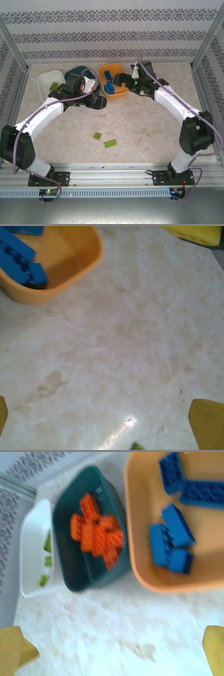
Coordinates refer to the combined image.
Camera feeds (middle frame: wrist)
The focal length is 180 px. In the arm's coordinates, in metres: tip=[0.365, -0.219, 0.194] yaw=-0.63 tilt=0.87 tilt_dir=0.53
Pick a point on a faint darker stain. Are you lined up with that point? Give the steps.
Faint darker stain: at (44, 388)
Spot straight below the gripper: (40, 402)
Error right in the picture ≈ 0.003 m
Error up in the picture ≈ 0.018 m
Picture right, in the arm's axes = (cos(yaw), sin(yaw)) = (cos(-0.63), sin(-0.63)) = (0.808, -0.589)
Picture up, in the arm's axes = (-sin(yaw), cos(yaw)) = (0.589, 0.808)
Move = error right · picture right + error up · picture up = 0.003 · (0.808, -0.589) + 0.018 · (0.589, 0.808) = (0.013, 0.013) m
New position = tip + move = (0.365, -0.219) + (0.013, 0.013) = (0.378, -0.206) m
Distance to move = √(0.013² + 0.013²) = 0.018 m
Lined up (within 0.02 m)? 0.018 < 0.02, so yes
